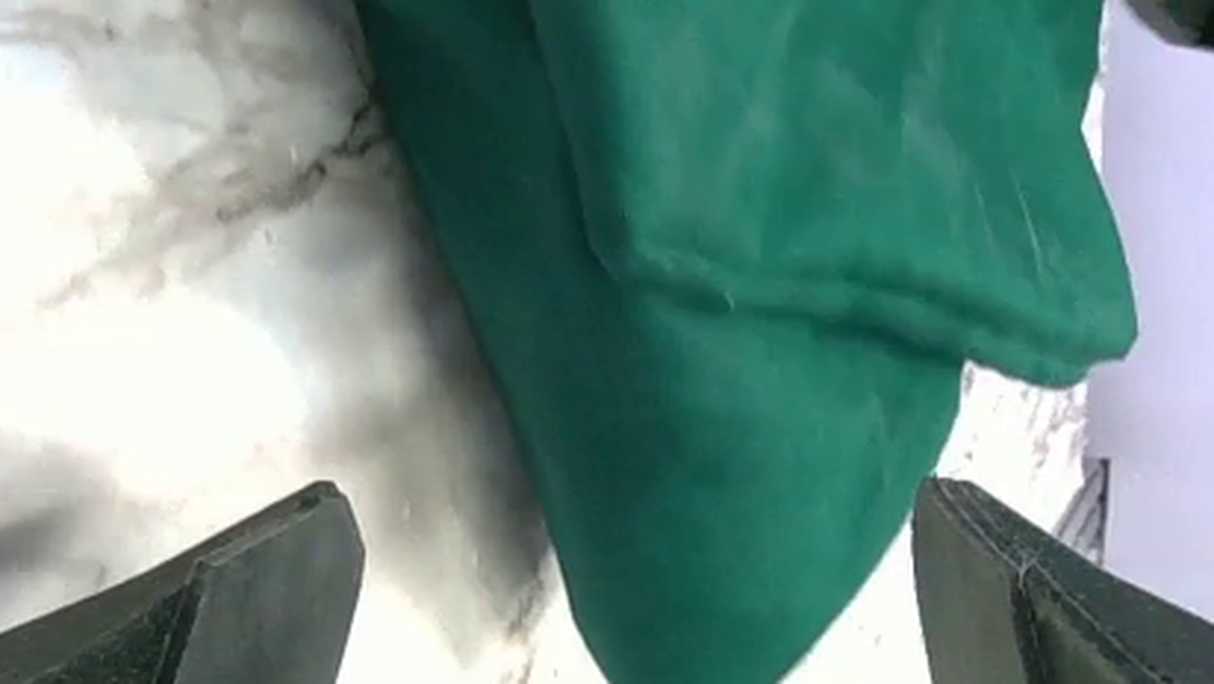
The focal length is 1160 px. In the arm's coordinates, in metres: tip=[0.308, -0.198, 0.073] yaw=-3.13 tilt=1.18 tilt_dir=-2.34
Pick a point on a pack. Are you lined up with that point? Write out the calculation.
Pack: pixel (738, 84)
Where the gripper would land, going straight down: (299, 453)
Error right in the picture: about 0.022 m
Error up in the picture: about 0.055 m
Picture right, in the arm's axes = (cos(yaw), sin(yaw)) = (cos(-3.13), sin(-3.13)) = (-1.000, -0.012)
Picture up, in the arm's axes = (-sin(yaw), cos(yaw)) = (0.012, -1.000)
Move = error right * picture right + error up * picture up = 0.022 * (-1.000, -0.012) + 0.055 * (0.012, -1.000) = (-0.021, -0.055) m
Target = tip + move = (0.308, -0.198) + (-0.021, -0.055) = (0.287, -0.253) m
Length of the move = sqrt((-0.021)^2 + (-0.055)^2) = 0.059 m
Lined up (within 0.02 m)? 0.059 >= 0.02, so no
